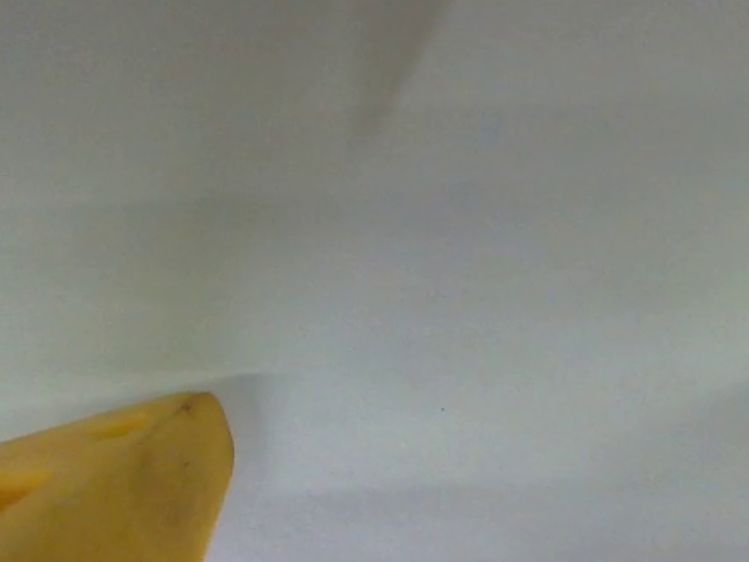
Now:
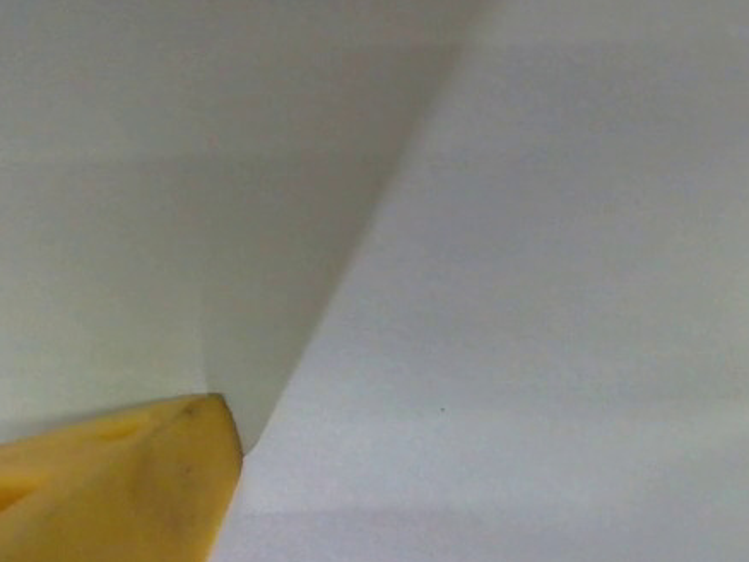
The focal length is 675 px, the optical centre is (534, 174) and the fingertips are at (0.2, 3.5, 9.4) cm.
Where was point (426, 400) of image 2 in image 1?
[414, 392]
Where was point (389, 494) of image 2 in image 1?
[374, 476]
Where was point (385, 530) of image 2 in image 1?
[372, 509]
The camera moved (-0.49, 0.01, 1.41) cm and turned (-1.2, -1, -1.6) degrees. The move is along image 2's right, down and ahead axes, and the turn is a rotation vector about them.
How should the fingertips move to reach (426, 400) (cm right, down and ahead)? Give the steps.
In image 1: (414, 392)
Lens distortion: small
With the camera's turn undone = (414, 392) rotated by (1.2, 1, 1.6) degrees = (421, 373)
Disparity in y = 373 − 400 = -27 px
Pixels from centre = 373 − 174 = 199 px
Depth = (focal length × move down − pixels from centre × move ahead) / disparity = (675 × 0.01 − 199 × 1.41) / (-27) = (6.75 − 280.59) / (-27) = -273.84 / (-27) = 10.1 cm
Right of the camera = (x − centre x) × depth / focal length = (426 − 534) × 10.1 / 675 = -1.6 cm
Down from the camera = (y − centre y) × depth / focal length = (400 − 174) × 10.1 / 675 = 3.4 cm
Offset = (right, down, depth) − fingertips = (-1.6, 3.4, 10.1) − (0.2, 3.5, 9.4) = (-1.8, -0.1, 0.7) cm
Would the fingertips close on that exact spot? maybe
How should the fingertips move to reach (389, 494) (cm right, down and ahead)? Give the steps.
In image 1: (374, 476)
Lens distortion: small
With the camera's turn undone = (374, 476) rotated by (1.2, 1, 1.6) degrees = (380, 454)
Disparity in y = 454 − 494 = -40 px
Pixels from centre = 454 − 174 = 280 px
Depth = (focal length × move down − pixels from centre × move ahead) / disparity = (675 × 0.01 − 280 × 1.41) / (-40) = (6.75 − 394.8) / (-40) = -388.05 / (-40) = 9.7 cm
Right of the camera = (x − centre x) × depth / focal length = (389 − 534) × 9.7 / 675 = -2.1 cm
Down from the camera = (y − centre y) × depth / focal length = (494 − 174) × 9.7 / 675 = 4.6 cm
Offset = (right, down, depth) − fingertips = (-2.1, 4.6, 9.7) − (0.2, 3.5, 9.4) = (-2.3, 1.1, 0.3) cm
Would the fingertips close on that exact spot? maybe
